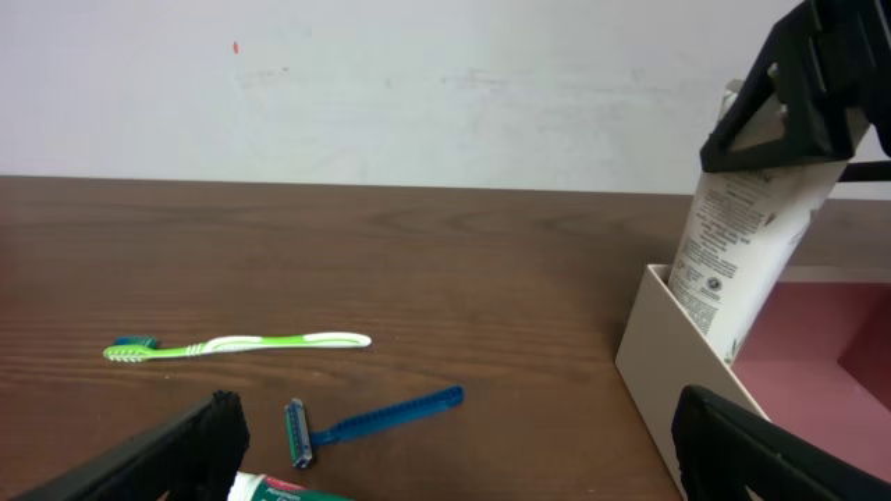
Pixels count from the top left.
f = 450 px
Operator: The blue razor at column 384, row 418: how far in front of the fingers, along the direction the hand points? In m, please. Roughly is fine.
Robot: Around 0.14 metres forward.
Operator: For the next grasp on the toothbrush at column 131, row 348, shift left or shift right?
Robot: That's left.
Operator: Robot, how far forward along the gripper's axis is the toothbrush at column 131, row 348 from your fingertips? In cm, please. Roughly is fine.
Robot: Around 19 centimetres to go.
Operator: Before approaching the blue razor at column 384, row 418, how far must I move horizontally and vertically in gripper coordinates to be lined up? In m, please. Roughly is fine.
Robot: The in-plane displacement from the gripper axis to the blue razor at column 384, row 418 amounts to 0.04 metres to the left and 0.15 metres down.
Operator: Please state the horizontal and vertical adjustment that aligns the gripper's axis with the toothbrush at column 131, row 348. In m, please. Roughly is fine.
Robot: You'd move 0.23 metres to the left and 0.14 metres down.
